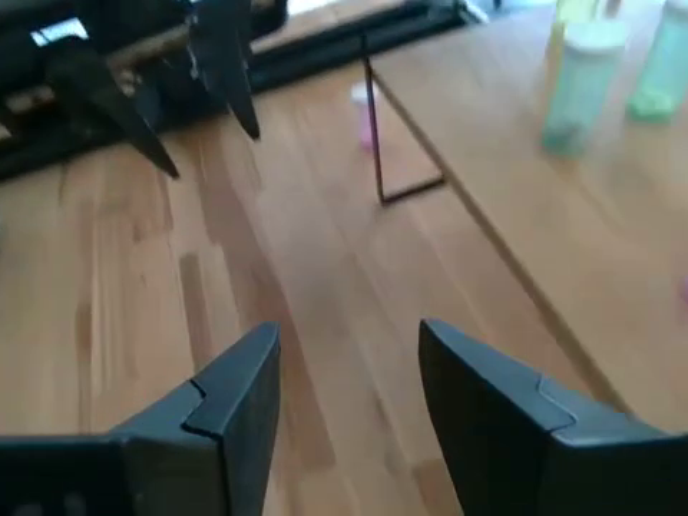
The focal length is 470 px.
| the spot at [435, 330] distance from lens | 0.100m. |
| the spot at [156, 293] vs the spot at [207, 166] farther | The spot at [207, 166]. |
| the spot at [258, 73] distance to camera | 0.590m. |
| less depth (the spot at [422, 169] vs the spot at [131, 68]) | The spot at [131, 68]. |
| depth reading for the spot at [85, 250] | 0.463m. |
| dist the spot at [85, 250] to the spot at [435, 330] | 0.463m. |
